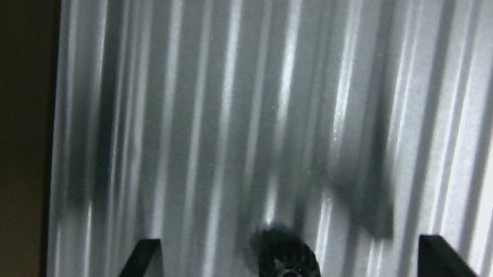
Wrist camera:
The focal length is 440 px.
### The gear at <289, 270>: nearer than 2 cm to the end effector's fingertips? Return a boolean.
True

